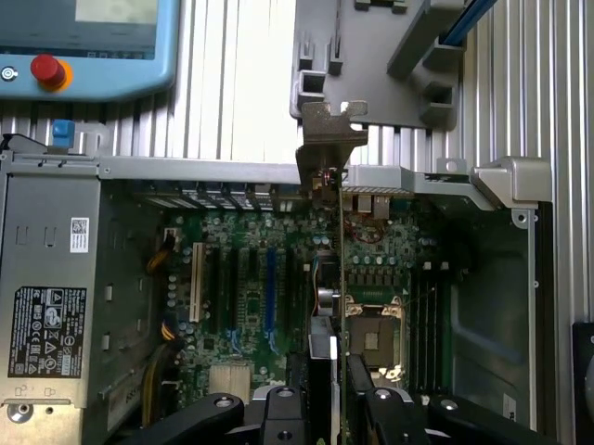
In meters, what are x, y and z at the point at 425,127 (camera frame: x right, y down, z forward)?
(0.161, -0.124, 0.452)

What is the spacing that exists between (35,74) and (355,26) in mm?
366

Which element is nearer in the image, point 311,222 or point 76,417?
point 76,417

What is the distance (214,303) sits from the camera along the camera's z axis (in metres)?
0.407

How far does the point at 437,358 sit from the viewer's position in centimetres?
41.4

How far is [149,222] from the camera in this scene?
37.1 centimetres

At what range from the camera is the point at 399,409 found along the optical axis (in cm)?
9.8

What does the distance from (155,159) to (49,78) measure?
22.0cm

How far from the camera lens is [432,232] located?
1.394ft

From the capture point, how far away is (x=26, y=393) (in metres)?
0.256

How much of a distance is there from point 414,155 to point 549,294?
0.233 m

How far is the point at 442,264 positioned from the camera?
1.331 feet

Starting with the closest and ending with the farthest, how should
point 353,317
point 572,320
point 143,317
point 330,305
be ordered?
point 330,305
point 143,317
point 353,317
point 572,320

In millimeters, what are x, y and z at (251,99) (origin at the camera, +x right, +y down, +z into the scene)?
(-55, -156, 447)

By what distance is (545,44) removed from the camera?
0.469 m

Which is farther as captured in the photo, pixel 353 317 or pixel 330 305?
pixel 353 317

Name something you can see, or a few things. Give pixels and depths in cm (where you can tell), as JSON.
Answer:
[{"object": "gpu", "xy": [331, 143]}, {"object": "motherboard", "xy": [242, 305], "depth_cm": 41.0}, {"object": "teach pendant", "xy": [83, 46], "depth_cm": 40.6}]

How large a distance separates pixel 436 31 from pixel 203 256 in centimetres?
33.2
